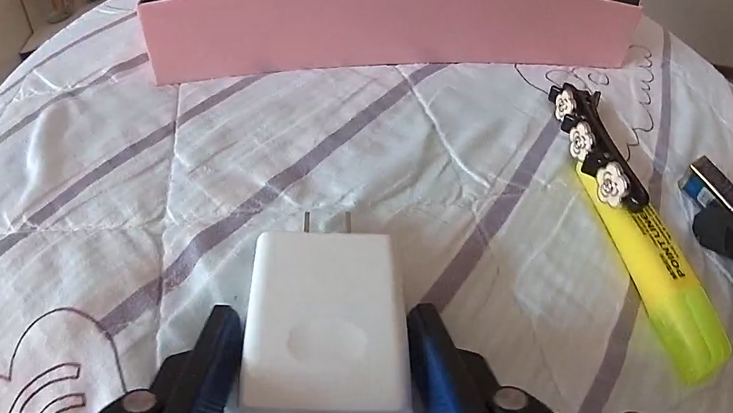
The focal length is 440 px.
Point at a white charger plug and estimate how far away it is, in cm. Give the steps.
Position in the image: (323, 326)
Edge pixels: (245, 321), (407, 326)
Span in the image = sqrt((407 - 245)^2 + (326 - 321)^2) = 162 px
Real span ≈ 3.9 cm
Distance = focal length * real span / span in the image = 440 * 3.9 / 162 = 10.6 cm
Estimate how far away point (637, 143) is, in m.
0.175
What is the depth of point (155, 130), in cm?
17.8
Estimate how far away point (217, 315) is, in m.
0.105
